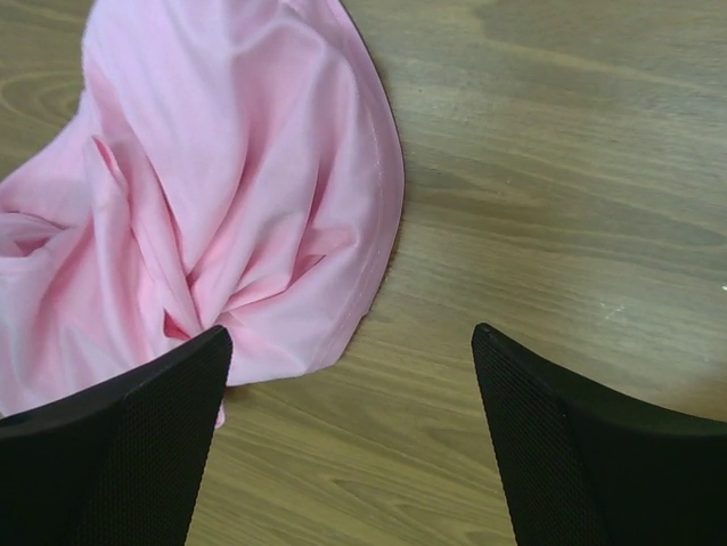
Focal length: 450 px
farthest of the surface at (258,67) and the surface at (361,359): the surface at (361,359)
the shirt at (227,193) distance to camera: 23 cm
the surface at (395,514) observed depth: 29 cm
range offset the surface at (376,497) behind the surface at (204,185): 6 cm
